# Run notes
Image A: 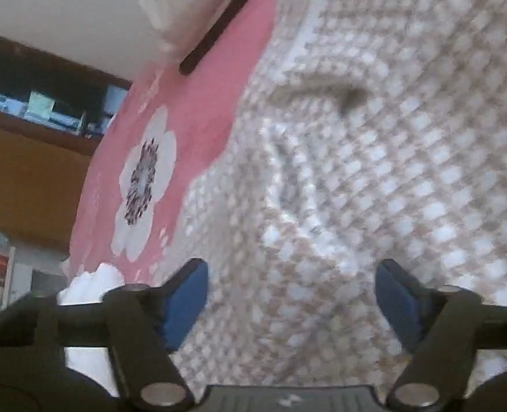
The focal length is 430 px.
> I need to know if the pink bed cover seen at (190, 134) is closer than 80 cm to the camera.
yes
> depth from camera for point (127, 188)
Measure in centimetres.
Point (127, 188) sits about 68.8 cm away.
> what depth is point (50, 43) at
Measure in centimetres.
168.9 cm or so.
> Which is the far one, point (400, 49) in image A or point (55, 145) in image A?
Point (55, 145) in image A is the more distant one.
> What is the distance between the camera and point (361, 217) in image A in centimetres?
Somewhere near 17.6 cm.
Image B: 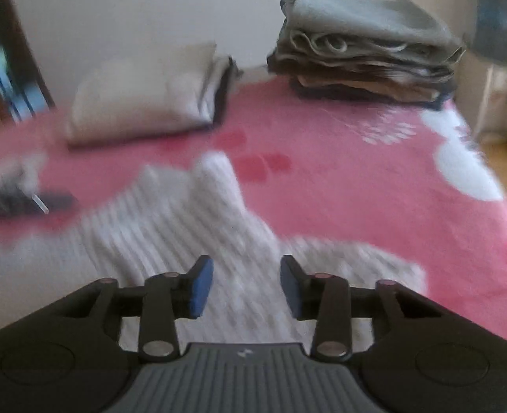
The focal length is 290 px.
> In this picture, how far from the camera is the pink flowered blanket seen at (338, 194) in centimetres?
Roughly 27.3 cm from the viewpoint.
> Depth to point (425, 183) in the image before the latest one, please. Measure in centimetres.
The camera is 15.3 cm from point (425, 183) in the image before the latest one.
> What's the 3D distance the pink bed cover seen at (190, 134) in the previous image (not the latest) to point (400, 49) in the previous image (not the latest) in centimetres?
roughly 32.5 cm
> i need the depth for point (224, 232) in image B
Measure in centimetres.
It's 22.5 cm away.
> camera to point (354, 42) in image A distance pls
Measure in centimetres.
About 21.8 cm from the camera.
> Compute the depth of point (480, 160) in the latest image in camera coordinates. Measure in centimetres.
Around 26.2 cm.
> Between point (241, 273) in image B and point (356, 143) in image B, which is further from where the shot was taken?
Point (356, 143) in image B is more distant.
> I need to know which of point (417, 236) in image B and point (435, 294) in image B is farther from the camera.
Point (417, 236) in image B is further.
